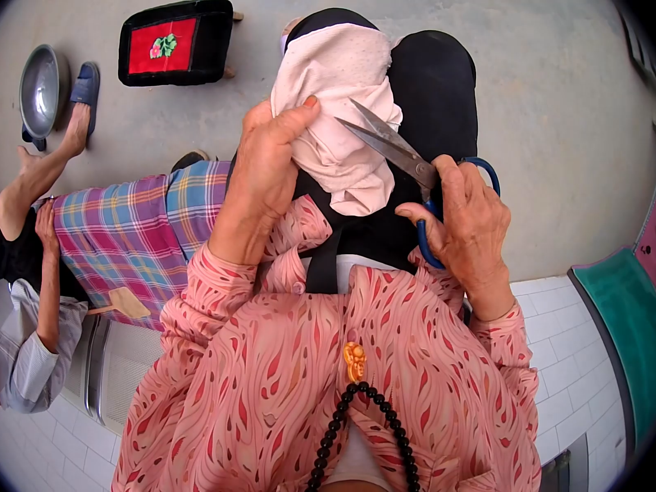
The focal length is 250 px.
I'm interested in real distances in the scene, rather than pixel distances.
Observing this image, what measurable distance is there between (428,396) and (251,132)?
24.1 cm

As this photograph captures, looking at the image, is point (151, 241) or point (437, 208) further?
point (151, 241)

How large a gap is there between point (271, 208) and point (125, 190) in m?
0.35

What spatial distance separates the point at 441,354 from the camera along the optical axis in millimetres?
190

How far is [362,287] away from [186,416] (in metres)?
0.17

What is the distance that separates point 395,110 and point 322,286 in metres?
0.19

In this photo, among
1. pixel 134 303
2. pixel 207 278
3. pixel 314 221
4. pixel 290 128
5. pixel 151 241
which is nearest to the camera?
pixel 290 128

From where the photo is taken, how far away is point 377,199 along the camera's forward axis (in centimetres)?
23.4

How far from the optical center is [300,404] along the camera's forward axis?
140mm

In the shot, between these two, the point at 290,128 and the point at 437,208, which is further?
the point at 437,208

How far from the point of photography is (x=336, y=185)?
0.23 metres

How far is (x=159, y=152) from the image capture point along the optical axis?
633mm

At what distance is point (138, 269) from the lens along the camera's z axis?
1.534 ft

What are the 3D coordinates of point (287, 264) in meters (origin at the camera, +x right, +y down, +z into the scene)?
(-0.038, 0.018, 0.238)

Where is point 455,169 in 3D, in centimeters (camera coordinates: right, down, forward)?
(11.0, -6.4, 18.9)

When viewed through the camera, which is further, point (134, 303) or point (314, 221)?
point (134, 303)

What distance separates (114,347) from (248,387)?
910 millimetres

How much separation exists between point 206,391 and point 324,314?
0.358 ft

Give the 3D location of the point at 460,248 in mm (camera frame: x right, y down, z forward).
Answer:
(121, 3, 209)

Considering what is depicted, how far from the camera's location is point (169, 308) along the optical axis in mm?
226

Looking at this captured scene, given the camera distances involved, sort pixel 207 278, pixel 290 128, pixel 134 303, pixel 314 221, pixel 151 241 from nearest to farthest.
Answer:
pixel 290 128 < pixel 207 278 < pixel 314 221 < pixel 151 241 < pixel 134 303

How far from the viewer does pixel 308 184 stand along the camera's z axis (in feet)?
0.81

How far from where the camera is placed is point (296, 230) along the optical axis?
268 mm
